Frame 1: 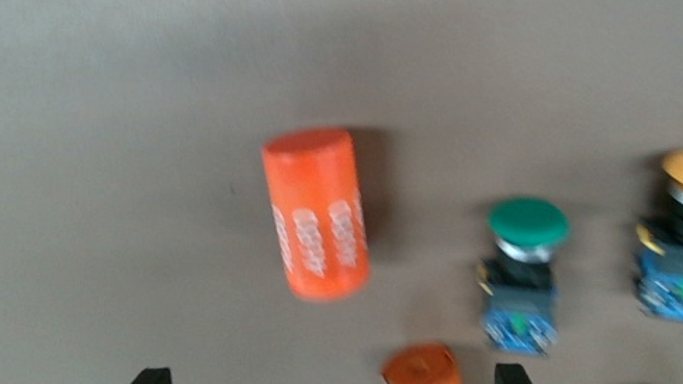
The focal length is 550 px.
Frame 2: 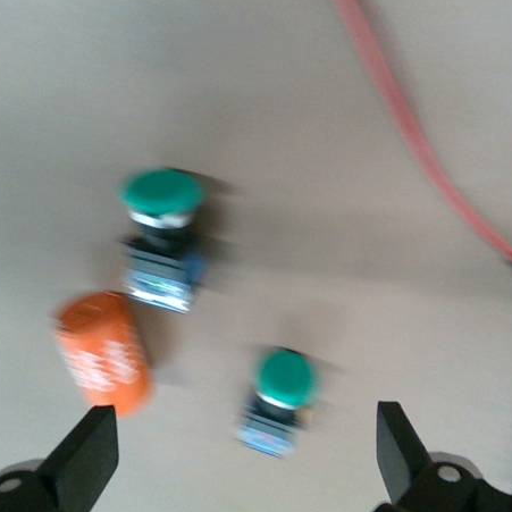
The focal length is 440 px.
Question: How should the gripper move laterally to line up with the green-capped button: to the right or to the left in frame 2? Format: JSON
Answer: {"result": "left"}

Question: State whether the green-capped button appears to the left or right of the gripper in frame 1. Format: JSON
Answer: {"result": "right"}

